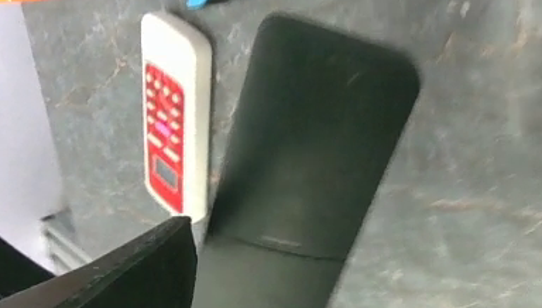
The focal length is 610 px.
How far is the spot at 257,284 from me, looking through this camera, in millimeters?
164 mm.

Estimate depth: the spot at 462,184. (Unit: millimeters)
Around 245 mm.

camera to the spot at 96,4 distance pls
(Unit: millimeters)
It's about 453 mm away.

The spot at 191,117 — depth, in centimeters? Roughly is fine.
37 cm from the camera.

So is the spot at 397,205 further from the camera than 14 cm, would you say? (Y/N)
Y.

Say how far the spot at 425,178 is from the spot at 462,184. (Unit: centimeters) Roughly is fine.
Close to 2 cm.

